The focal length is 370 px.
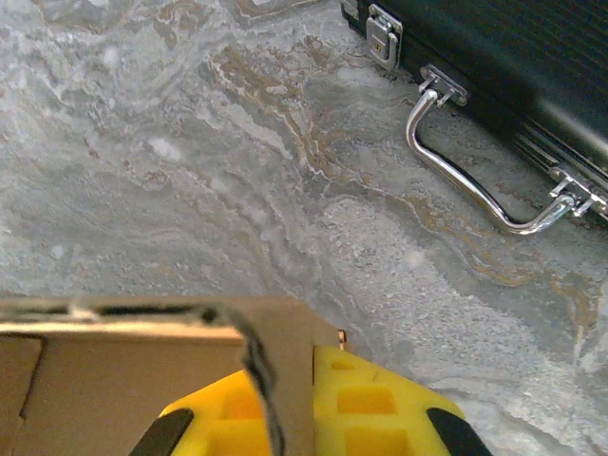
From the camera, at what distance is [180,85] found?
11.69 inches

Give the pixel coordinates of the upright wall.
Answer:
(286, 381)

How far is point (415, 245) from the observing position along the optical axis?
0.232 meters

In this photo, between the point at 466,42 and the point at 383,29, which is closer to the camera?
the point at 466,42

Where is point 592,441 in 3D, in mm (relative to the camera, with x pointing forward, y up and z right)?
(192, -111, 149)

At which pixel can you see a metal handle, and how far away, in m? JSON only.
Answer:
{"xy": [472, 183], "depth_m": 0.224}

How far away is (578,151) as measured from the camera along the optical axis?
0.586 feet

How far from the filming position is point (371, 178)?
24.8 cm

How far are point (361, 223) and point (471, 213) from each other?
0.068 m

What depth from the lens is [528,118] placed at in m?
0.188

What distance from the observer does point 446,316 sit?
0.219 metres

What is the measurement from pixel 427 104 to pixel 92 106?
0.269 m

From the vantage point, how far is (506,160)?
23.3 cm

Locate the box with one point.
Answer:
[115, 400]

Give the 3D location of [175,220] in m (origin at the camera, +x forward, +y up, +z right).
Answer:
(0.269, 0.005, -0.094)

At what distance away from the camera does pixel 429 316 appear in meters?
0.221

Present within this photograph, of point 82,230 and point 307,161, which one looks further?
point 82,230

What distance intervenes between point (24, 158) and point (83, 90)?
75 millimetres

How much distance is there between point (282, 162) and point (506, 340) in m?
0.180

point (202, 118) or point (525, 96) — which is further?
point (202, 118)
